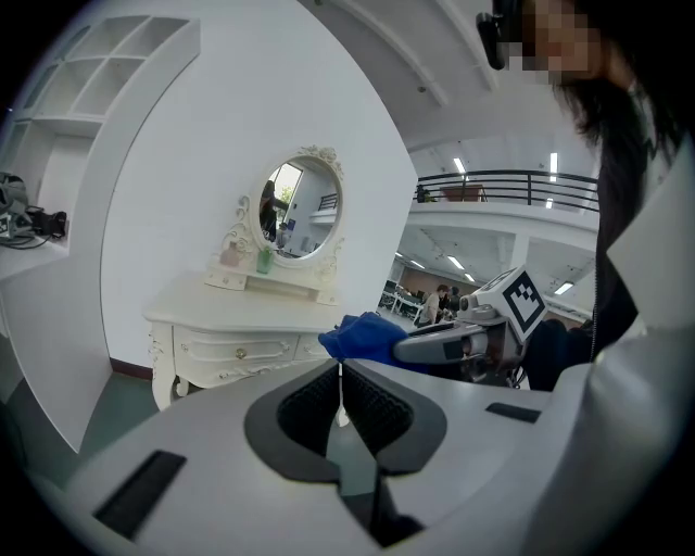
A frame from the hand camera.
<question>How far back from the lens is point (x=373, y=329)?</question>
<answer>18.4 cm</answer>
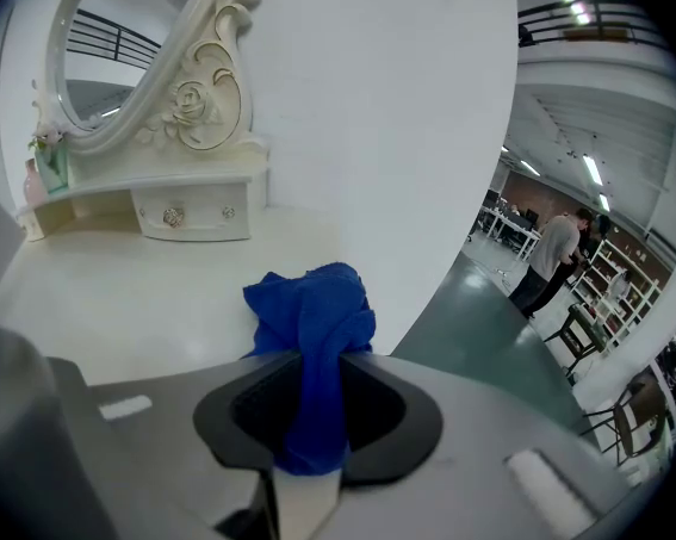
<question>How far back from the lens is point (x=382, y=161)?</question>
<answer>29.8 cm</answer>
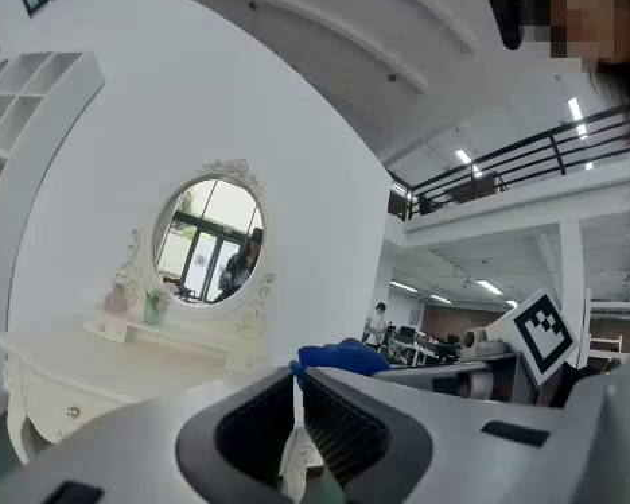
<question>How far back from the lens is point (x=338, y=352)?</question>
<answer>17.5 cm</answer>
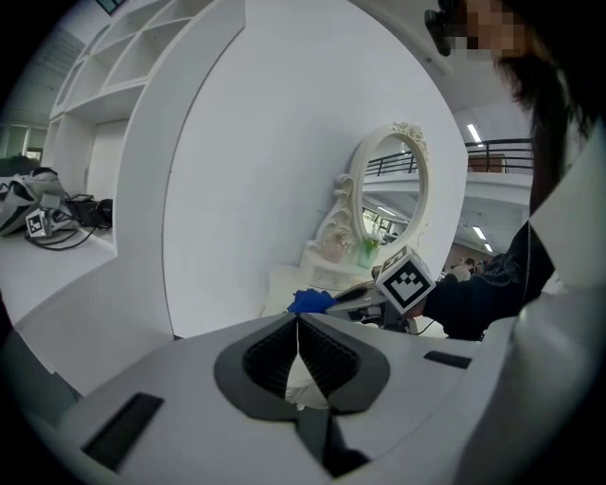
<question>How far back from the lens is point (x=187, y=276)?</question>
<answer>54.2 cm</answer>
